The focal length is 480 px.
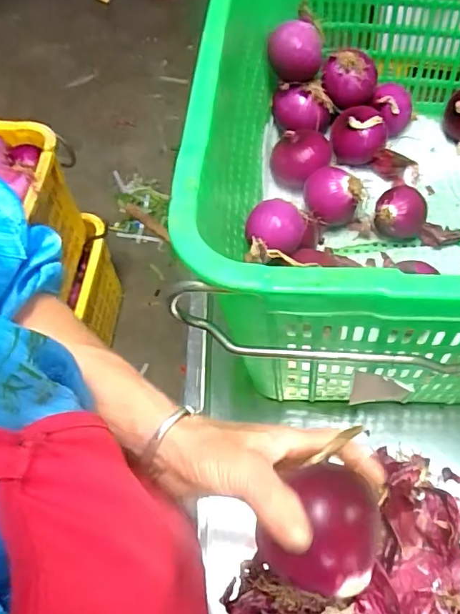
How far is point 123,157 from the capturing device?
1.854 metres

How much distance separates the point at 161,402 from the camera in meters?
0.326

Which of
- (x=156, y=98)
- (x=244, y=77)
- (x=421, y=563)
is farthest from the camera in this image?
(x=156, y=98)

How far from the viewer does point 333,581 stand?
0.260m

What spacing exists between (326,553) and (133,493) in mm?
114

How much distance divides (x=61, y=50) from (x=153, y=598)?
7.399ft

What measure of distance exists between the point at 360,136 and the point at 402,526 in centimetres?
53.0

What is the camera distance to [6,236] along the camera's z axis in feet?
1.094

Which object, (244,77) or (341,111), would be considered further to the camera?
(341,111)

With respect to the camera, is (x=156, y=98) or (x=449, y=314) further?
(x=156, y=98)

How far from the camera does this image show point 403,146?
725 mm

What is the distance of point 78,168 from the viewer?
71.87 inches

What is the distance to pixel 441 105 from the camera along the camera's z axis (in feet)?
2.447

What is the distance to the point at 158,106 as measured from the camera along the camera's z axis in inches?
79.58

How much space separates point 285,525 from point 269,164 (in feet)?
1.869

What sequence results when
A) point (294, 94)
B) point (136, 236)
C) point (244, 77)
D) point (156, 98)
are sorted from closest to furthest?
point (244, 77) → point (294, 94) → point (136, 236) → point (156, 98)

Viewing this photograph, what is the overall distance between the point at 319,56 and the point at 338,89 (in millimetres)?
52

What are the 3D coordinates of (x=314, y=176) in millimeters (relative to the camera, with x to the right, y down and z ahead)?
(121, -173, 650)

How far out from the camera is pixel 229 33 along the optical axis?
0.651 m

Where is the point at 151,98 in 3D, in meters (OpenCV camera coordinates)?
(-0.269, -0.804, 2.039)

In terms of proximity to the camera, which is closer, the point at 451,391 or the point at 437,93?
the point at 451,391

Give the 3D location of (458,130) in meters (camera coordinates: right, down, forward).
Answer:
(0.357, -0.272, 0.703)

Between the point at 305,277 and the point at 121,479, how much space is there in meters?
0.158
